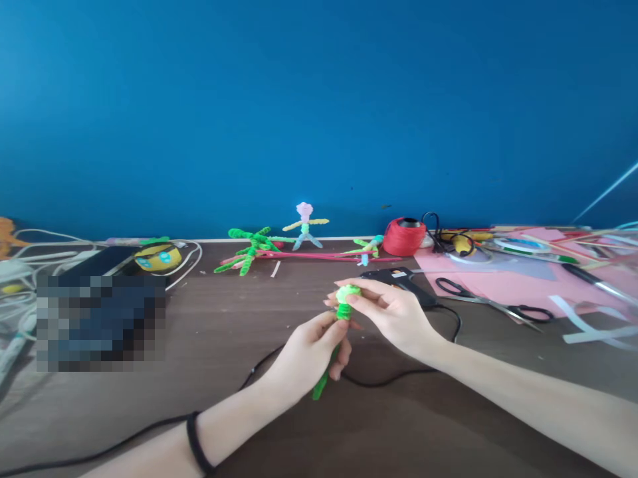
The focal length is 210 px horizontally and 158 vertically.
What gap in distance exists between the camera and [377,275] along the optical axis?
1.183 ft

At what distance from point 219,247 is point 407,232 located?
391mm

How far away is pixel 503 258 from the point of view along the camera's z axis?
42.8 cm

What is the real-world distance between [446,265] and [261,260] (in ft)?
1.180

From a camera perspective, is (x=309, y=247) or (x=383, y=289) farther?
(x=309, y=247)

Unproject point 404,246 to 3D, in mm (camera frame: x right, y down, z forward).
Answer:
(168, 20, 419)

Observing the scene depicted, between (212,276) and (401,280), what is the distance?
0.329 meters

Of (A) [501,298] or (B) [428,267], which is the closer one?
(A) [501,298]

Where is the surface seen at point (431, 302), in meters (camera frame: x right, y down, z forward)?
(0.165, 0.123, 0.312)

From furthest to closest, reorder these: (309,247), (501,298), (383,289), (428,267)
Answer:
(309,247)
(428,267)
(501,298)
(383,289)

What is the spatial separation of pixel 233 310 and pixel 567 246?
666mm

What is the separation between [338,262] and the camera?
41.7 centimetres

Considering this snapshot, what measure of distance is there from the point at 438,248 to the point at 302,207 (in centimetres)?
30.2

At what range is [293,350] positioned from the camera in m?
0.207

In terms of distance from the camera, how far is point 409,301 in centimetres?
22.4

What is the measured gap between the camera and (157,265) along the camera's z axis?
1.182 ft

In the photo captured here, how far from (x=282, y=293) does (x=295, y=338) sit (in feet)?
0.439

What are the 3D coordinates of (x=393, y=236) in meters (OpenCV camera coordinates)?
(0.147, -0.006, 0.421)

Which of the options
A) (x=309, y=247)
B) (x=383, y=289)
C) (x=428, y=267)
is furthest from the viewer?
(x=309, y=247)

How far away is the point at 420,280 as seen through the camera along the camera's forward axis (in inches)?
14.95

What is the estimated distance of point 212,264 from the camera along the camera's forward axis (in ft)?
1.341

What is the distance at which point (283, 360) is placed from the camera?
0.202 meters
